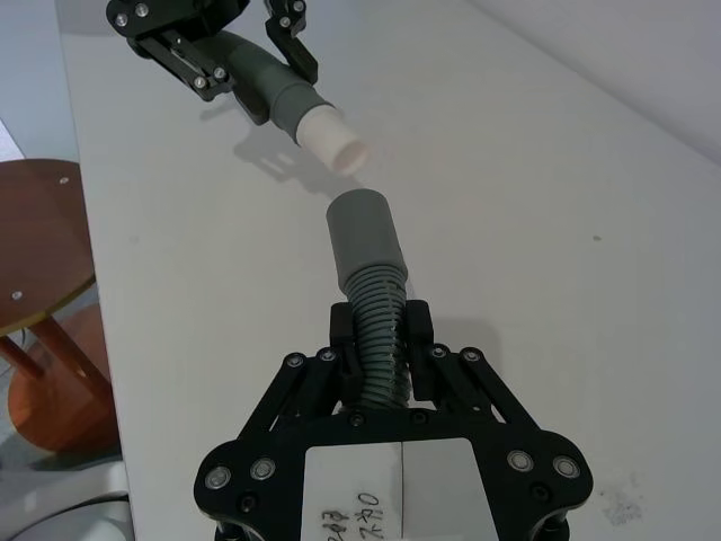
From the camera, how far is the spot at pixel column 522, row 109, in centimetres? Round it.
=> about 38 centimetres
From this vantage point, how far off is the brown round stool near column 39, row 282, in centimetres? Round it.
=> about 62 centimetres
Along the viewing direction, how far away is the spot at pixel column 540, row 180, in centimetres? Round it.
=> about 33 centimetres
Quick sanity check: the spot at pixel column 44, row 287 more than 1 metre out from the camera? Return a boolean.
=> false
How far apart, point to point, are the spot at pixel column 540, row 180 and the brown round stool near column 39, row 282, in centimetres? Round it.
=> about 66 centimetres
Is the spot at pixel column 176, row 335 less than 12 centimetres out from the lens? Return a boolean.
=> false
